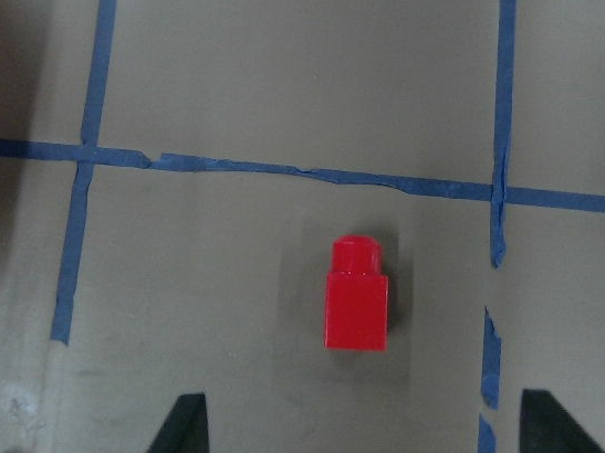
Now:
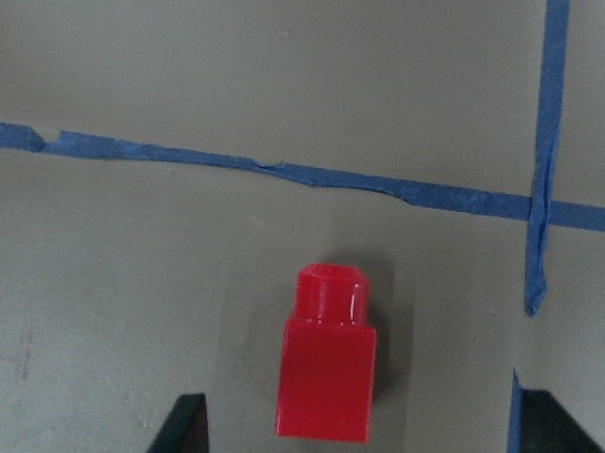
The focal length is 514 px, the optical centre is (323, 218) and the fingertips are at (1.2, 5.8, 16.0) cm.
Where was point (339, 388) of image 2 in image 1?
[365, 315]
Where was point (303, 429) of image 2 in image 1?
[343, 343]
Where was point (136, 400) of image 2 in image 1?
[223, 338]
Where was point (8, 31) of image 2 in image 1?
[119, 84]
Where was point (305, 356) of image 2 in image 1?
[342, 295]
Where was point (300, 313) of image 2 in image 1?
[335, 268]
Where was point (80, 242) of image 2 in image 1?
[180, 231]
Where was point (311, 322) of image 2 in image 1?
[343, 273]
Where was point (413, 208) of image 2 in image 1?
[409, 196]
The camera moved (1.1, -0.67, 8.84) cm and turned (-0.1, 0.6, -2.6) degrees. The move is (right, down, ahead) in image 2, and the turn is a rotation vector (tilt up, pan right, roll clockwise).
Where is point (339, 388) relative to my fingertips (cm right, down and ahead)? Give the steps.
Same point in image 1: (365, 315)
Lens distortion: small
Without the rotation = (365, 315) rotated by (0.1, -0.6, 2.6) degrees = (355, 316)
Parallax in y = 316 - 388 = -72 px
Pixels from centre = 316 - 218 = 98 px
Depth = (focal length * move down - pixels from centre * move ahead) / parallax = (514 * (-0.67) - 98 * 8.84) / (-72) = (-344.38 - 866.32) / (-72) = -1210.7 / (-72) = 16.8 cm
Right of the camera = (x - centre x) * depth / focal length = (339 - 323) * 16.8 / 514 = 0.5 cm
Down from the camera = (y - centre y) * depth / focal length = (388 - 218) * 16.8 / 514 = 5.6 cm
Offset = (right, down, depth) - fingertips = (0.5, 5.6, 16.8) - (1.2, 5.8, 16.0) = (-0.7, -0.2, 0.8) cm
Between the fingers? maybe
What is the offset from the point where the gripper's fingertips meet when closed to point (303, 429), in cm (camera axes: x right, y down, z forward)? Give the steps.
Same point in image 1: (343, 343)
Lens distortion: small
Without the rotation = (343, 343) rotated by (0.1, -0.6, 2.6) degrees = (332, 343)
Parallax in y = 343 - 429 = -86 px
Pixels from centre = 343 - 218 = 125 px
Depth = (focal length * move down - pixels from centre * move ahead) / parallax = (514 * (-0.67) - 125 * 8.84) / (-86) = (-344.38 - 1105) / (-86) = -1449.38 / (-86) = 16.9 cm
Right of the camera = (x - centre x) * depth / focal length = (303 - 323) * 16.9 / 514 = -0.7 cm
Down from the camera = (y - centre y) * depth / focal length = (429 - 218) * 16.9 / 514 = 6.9 cm
Offset = (right, down, depth) - fingertips = (-0.7, 6.9, 16.9) - (1.2, 5.8, 16.0) = (-1.9, 1.1, 0.9) cm
Between the fingers? maybe
